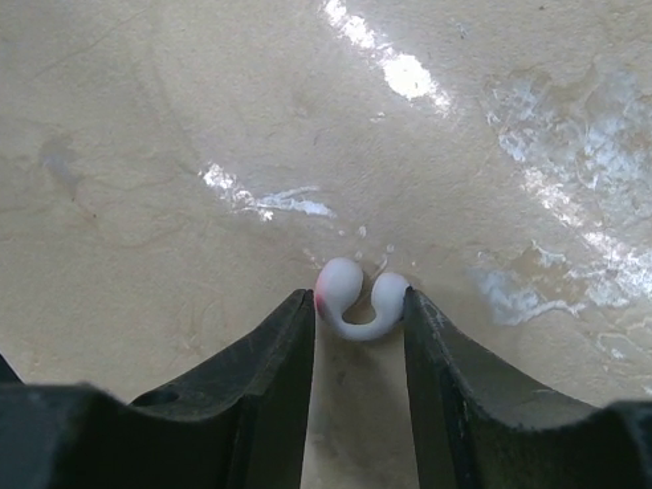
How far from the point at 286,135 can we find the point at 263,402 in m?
0.110

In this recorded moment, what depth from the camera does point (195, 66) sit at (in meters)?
0.178

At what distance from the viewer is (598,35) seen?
14.1cm

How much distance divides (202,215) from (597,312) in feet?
0.412

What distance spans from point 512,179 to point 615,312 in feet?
0.153

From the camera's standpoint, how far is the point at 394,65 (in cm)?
15.8

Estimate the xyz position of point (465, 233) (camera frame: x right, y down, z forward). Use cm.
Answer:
(4.1, -0.3, 15.1)

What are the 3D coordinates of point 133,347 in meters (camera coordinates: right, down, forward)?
(-0.066, 0.036, 0.184)

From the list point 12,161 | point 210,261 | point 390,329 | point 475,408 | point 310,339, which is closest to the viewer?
point 475,408

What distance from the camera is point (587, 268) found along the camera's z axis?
0.141 m

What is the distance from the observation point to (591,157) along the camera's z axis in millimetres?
141

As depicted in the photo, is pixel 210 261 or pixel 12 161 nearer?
pixel 210 261

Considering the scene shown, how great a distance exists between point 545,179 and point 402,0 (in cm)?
7.0

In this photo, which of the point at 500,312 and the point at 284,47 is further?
the point at 284,47

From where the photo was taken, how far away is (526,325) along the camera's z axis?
0.146m

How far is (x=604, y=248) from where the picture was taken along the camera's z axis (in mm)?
140

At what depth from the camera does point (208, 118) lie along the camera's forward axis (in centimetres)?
17.7

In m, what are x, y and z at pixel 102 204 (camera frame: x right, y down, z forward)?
(-0.078, -0.014, 0.188)

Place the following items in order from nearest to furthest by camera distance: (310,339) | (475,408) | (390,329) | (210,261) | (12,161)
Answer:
(475,408)
(310,339)
(390,329)
(210,261)
(12,161)

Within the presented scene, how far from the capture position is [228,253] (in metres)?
0.174

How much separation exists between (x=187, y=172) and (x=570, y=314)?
0.129 meters

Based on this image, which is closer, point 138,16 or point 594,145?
point 594,145

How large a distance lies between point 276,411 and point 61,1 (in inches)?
7.18
